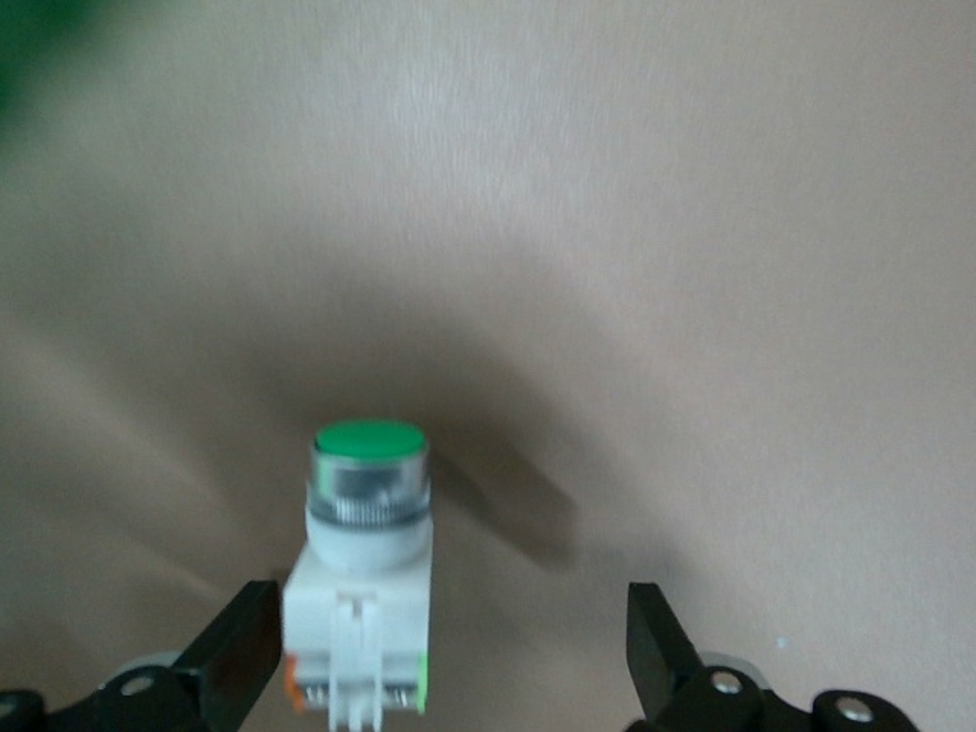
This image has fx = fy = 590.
* **left or right the whitish green-capped button at (x=362, y=574):** left
